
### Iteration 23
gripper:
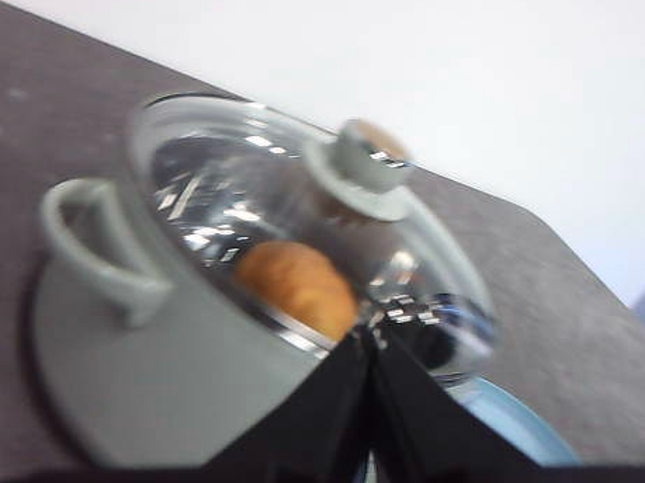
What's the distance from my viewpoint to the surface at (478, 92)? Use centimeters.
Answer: ~99.6 cm

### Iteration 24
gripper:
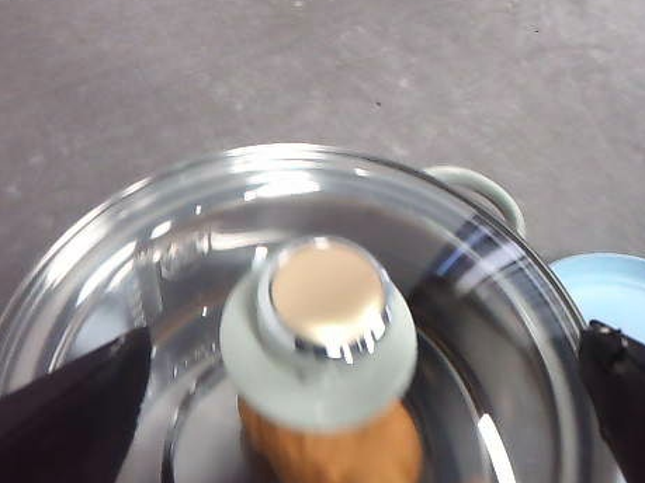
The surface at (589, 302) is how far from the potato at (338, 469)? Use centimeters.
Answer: ~25.9 cm
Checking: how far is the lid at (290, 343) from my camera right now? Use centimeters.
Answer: ~21.3 cm
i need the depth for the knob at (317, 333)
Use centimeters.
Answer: ~21.0 cm
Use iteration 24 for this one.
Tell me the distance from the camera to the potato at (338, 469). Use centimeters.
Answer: ~27.6 cm

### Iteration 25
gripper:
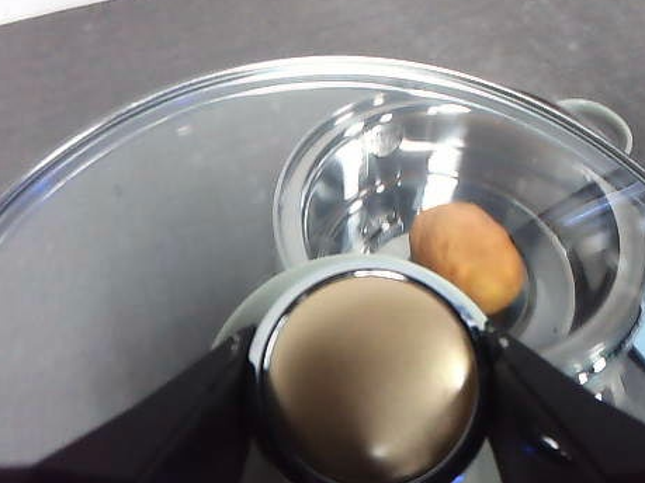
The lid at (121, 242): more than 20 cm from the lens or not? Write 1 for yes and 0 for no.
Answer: 1
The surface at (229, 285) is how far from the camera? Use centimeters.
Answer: ~51.7 cm
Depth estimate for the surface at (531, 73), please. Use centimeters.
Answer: ~66.3 cm
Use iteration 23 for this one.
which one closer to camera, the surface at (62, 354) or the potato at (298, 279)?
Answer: the surface at (62, 354)
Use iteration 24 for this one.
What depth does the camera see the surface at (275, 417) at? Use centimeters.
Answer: ~22.1 cm

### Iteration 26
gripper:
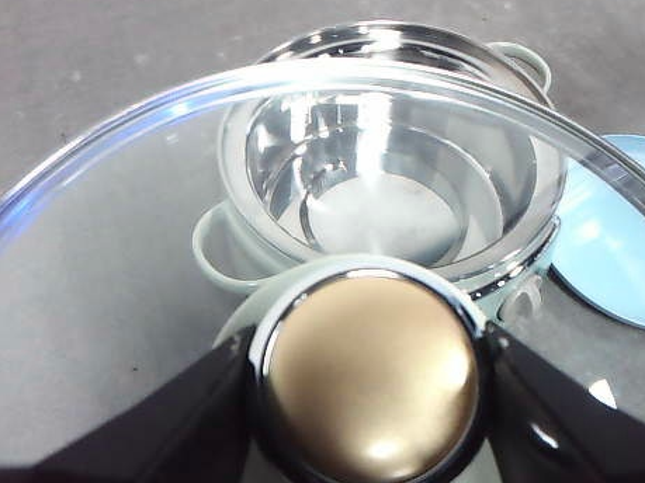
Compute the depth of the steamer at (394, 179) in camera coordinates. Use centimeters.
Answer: ~45.9 cm
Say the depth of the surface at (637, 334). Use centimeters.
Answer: ~49.2 cm
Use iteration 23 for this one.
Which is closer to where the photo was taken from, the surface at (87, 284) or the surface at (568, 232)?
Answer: the surface at (87, 284)
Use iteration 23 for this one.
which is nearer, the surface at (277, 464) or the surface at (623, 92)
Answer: the surface at (277, 464)
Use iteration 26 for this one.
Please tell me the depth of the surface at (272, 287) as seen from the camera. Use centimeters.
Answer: ~13.8 cm
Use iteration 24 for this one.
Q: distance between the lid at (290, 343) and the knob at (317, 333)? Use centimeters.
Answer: ~1.0 cm
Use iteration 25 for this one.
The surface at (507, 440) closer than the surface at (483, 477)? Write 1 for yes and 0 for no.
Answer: 1
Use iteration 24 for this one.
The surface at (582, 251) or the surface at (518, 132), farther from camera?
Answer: the surface at (518, 132)
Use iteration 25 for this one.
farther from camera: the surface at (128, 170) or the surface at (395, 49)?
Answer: the surface at (395, 49)
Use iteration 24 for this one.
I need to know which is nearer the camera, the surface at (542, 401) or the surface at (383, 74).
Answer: the surface at (542, 401)
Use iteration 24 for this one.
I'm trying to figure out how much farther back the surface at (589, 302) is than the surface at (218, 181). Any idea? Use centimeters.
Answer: ~12.9 cm
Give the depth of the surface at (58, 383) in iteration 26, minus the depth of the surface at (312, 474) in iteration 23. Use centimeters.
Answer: 40.6 cm
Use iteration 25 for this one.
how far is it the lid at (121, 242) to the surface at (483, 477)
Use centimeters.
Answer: ~47.0 cm
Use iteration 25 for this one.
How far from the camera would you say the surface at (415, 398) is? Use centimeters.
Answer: ~10.6 cm
